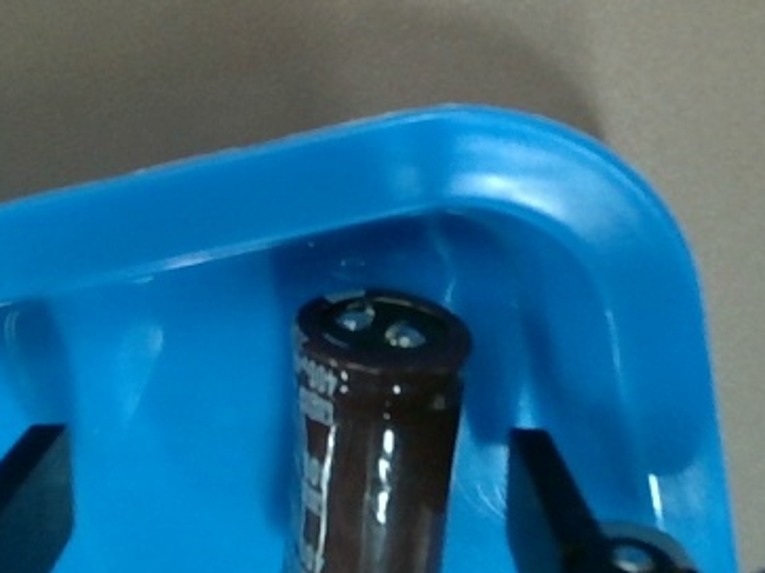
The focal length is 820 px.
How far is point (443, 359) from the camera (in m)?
0.13
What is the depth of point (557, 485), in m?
0.13
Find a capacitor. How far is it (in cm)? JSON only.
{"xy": [371, 470], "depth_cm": 13.0}
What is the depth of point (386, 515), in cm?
13.3
